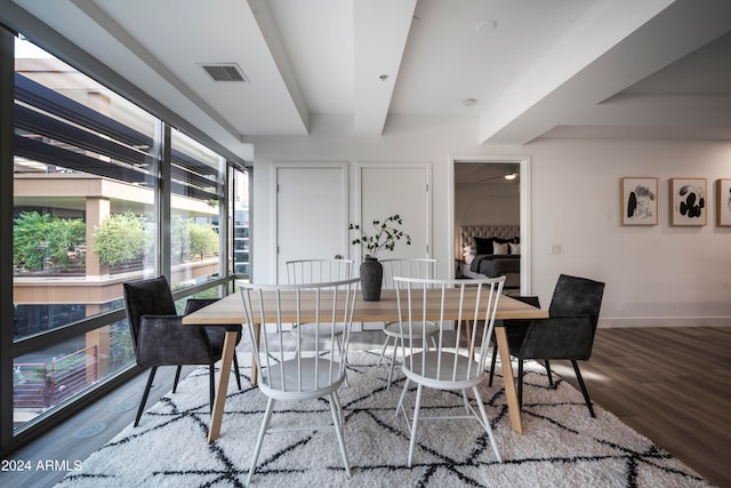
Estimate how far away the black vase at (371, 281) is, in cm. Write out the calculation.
Opposite edges: (370, 256), (370, 301)
Actual size ~ 30.3 cm
Size in the image = 301 - 256 = 45 px
Focal length ~ 310 px
Distance = focal length * actual size / size in the image = 310 * 30.3 / 45 = 208.7 cm
